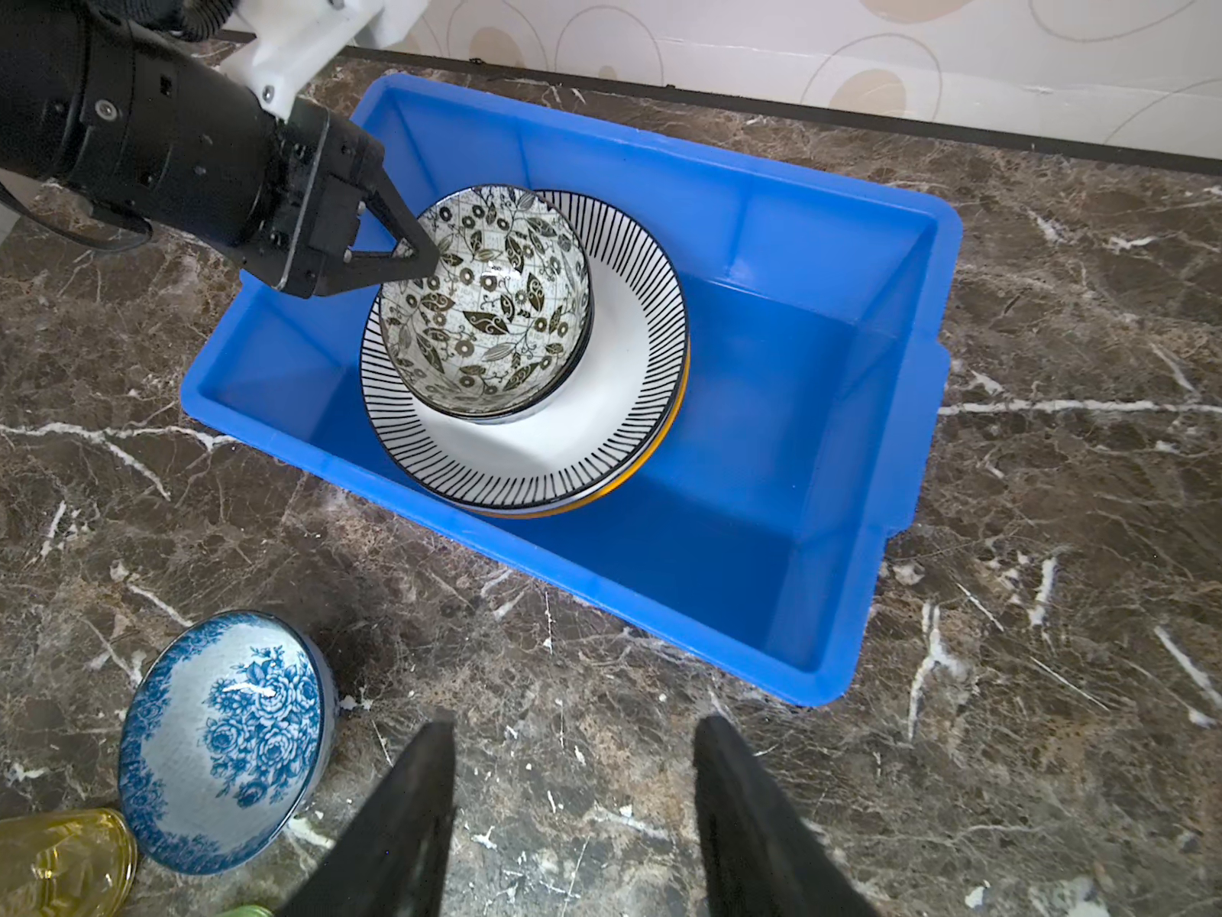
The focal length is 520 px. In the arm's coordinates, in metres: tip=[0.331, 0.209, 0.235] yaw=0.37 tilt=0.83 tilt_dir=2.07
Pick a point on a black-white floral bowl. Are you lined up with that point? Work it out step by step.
Black-white floral bowl: at (486, 305)
Spot straight below the gripper: (622, 685)
Error right in the image ≈ -0.071 m
Error up in the image ≈ 0.204 m
Image right, in the arm's axes = (cos(yaw), sin(yaw)) = (cos(0.37), sin(0.37)) = (0.932, 0.362)
Image up, in the arm's axes = (-sin(yaw), cos(yaw)) = (-0.362, 0.932)
Move = error right × image right + error up × image up = -0.071 × (0.932, 0.362) + 0.204 × (-0.362, 0.932) = (-0.140, 0.164) m
Goal = tip + move = (0.331, 0.209) + (-0.140, 0.164) = (0.191, 0.373) m
Distance to move = √((-0.140)² + 0.164²) = 0.216 m
Lined up (within 0.02 m)? 0.216 ≥ 0.02, so no
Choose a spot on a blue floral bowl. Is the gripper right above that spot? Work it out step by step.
Blue floral bowl: at (224, 737)
Spot straight below the gripper: (622, 685)
Error right in the image ≈ -0.241 m
Error up in the image ≈ -0.027 m
Image right, in the arm's axes = (cos(yaw), sin(yaw)) = (cos(0.37), sin(0.37)) = (0.932, 0.362)
Image up, in the arm's axes = (-sin(yaw), cos(yaw)) = (-0.362, 0.932)
Move = error right × image right + error up × image up = -0.241 × (0.932, 0.362) + (-0.027) × (-0.362, 0.932) = (-0.215, -0.112) m
Goal = tip + move = (0.331, 0.209) + (-0.215, -0.112) = (0.116, 0.097) m
Distance to move = √((-0.215)² + (-0.112)²) = 0.242 m
Lined up (within 0.02 m)? 0.242 ≥ 0.02, so no
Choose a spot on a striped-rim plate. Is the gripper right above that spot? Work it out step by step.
Striped-rim plate: at (602, 443)
Spot straight below the gripper: (622, 685)
Error right in the image ≈ -0.004 m
Error up in the image ≈ 0.124 m
Image right, in the arm's axes = (cos(yaw), sin(yaw)) = (cos(0.37), sin(0.37)) = (0.932, 0.362)
Image up, in the arm's axes = (-sin(yaw), cos(yaw)) = (-0.362, 0.932)
Move = error right × image right + error up × image up = -0.004 × (0.932, 0.362) + 0.124 × (-0.362, 0.932) = (-0.049, 0.114) m
Goal = tip + move = (0.331, 0.209) + (-0.049, 0.114) = (0.282, 0.323) m
Distance to move = √((-0.049)² + 0.114²) = 0.124 m
Lined up (within 0.02 m)? 0.124 ≥ 0.02, so no
